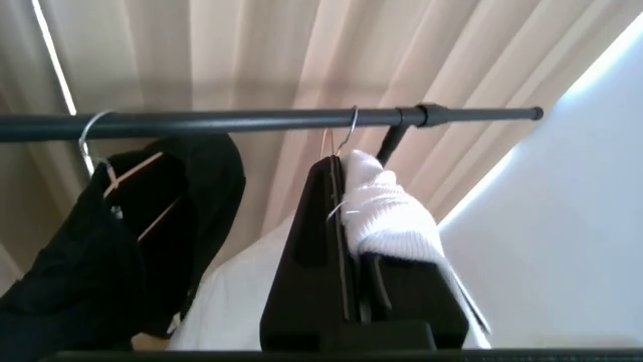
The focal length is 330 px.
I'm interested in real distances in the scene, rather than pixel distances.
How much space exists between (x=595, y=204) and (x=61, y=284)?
1.39 m

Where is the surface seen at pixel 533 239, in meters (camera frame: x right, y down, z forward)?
(0.826, 0.240, 1.261)

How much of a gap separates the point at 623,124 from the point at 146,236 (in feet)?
4.30

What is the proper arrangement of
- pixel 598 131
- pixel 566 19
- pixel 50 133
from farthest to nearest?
1. pixel 598 131
2. pixel 566 19
3. pixel 50 133

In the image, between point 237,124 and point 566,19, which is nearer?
point 237,124

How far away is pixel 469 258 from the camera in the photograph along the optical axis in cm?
154.0

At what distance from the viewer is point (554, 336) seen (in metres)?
1.19

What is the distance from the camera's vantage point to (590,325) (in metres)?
1.08

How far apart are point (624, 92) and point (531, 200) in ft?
1.48

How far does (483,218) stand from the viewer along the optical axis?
144.5 cm

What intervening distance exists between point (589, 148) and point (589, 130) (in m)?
0.06

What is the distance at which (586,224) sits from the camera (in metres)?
1.10

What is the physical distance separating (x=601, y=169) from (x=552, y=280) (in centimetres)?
43.6

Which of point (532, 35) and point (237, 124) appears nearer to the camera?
point (237, 124)

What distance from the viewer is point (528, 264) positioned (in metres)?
1.29

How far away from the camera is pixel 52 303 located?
31.1 cm

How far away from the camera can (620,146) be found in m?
1.01

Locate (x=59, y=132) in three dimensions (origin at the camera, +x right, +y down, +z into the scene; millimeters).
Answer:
(-198, -34, 246)

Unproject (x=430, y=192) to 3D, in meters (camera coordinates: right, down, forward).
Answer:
(0.419, 0.055, 1.251)

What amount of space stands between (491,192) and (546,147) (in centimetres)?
28.0

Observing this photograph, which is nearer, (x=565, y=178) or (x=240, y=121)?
(x=240, y=121)

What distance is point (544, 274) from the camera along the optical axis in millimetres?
1234

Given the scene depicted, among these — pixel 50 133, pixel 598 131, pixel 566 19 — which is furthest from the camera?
pixel 598 131
